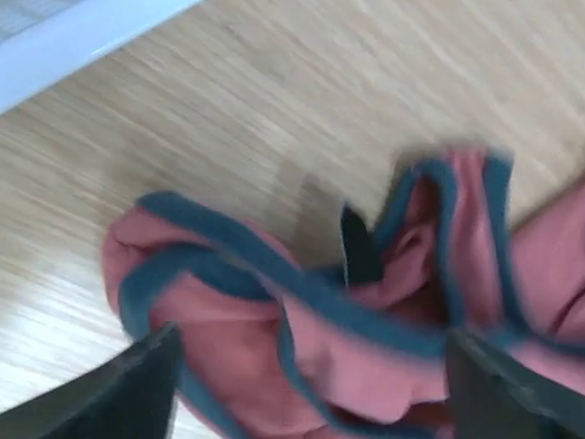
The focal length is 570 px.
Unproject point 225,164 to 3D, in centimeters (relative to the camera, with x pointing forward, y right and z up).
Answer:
(28.8, -3.3, 2.7)

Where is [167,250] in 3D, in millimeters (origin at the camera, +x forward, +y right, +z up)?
(264, -58, -15)

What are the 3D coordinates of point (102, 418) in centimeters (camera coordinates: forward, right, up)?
(9.3, -3.2, -3.3)

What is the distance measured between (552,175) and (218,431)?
276 millimetres

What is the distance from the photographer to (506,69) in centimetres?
35.1

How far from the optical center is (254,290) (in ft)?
0.921

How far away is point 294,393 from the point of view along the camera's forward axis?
29.7 centimetres

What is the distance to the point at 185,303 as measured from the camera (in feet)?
0.892

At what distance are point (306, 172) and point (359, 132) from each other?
0.127 feet

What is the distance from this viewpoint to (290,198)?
0.305m

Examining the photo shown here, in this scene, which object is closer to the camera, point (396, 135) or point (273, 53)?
point (273, 53)

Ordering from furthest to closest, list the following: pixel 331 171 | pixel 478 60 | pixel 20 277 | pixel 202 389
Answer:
pixel 478 60 > pixel 331 171 > pixel 202 389 > pixel 20 277

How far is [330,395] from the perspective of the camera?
0.939 ft

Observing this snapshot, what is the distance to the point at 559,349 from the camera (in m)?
0.372

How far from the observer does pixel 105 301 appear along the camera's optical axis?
0.274 m

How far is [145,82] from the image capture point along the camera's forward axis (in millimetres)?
267

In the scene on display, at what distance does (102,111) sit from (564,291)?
326 mm

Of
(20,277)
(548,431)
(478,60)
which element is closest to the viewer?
(548,431)

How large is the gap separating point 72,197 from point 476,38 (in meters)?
0.243

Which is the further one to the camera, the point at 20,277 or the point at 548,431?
the point at 20,277

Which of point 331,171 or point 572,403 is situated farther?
point 331,171

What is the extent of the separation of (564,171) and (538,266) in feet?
0.226

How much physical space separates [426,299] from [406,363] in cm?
6.4
